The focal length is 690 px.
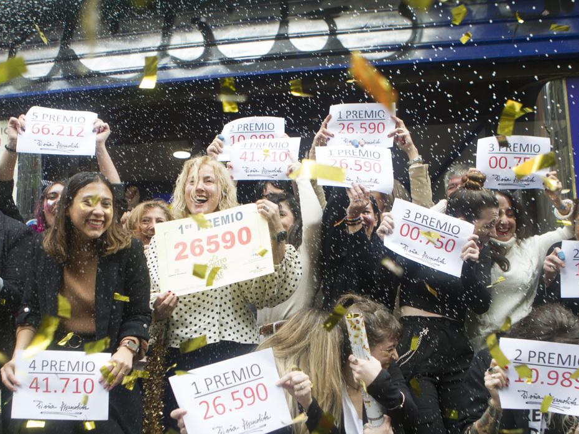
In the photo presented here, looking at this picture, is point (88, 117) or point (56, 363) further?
point (88, 117)

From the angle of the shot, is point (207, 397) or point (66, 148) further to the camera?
point (66, 148)

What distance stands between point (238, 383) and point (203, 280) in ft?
1.83

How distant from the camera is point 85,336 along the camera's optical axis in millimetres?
2820

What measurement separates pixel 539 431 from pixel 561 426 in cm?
11

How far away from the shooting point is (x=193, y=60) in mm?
5908

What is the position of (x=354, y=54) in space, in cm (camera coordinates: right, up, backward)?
(53, 133, -569)

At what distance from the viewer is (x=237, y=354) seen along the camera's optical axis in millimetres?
2995

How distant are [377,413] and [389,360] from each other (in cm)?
24

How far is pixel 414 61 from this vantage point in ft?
18.4

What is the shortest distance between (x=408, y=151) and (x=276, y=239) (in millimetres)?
1159

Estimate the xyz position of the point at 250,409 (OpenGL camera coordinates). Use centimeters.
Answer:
(-14, -71, -255)

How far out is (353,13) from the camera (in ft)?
19.0

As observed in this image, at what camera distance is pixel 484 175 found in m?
3.82

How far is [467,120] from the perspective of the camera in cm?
672

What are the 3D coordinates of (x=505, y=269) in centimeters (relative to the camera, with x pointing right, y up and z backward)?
(112, -27, -361)

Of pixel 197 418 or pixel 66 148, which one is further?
pixel 66 148

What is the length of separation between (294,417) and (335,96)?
3.91 meters

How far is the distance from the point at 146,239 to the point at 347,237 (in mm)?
1153

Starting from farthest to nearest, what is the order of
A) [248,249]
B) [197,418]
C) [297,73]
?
[297,73]
[248,249]
[197,418]

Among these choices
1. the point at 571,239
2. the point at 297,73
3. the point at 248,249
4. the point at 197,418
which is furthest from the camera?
the point at 297,73

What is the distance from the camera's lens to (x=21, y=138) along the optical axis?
11.9 ft

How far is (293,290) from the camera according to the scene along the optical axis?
3176 mm
